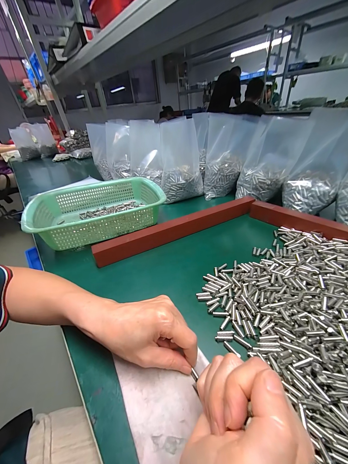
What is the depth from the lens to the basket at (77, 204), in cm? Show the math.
Edge pixels: (20, 225), (166, 199)
True span across the line of sight ≈ 37.9 cm
Span in pixels = √((166 - 20)² + (225 - 199)²) = 148 px
Focal length ≈ 180 px
Distance from the camera = focal length × true span / span in pixels = 180 × 37.9 / 148 = 46.1 cm
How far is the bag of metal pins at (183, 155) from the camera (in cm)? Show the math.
Edge pixels: (174, 119), (184, 199)
True span across the line of sight ≈ 25.6 cm
Span in pixels = √((184 - 174)² + (199 - 119)²) = 81 px
Distance from the camera = focal length × true span / span in pixels = 180 × 25.6 / 81 = 56.9 cm
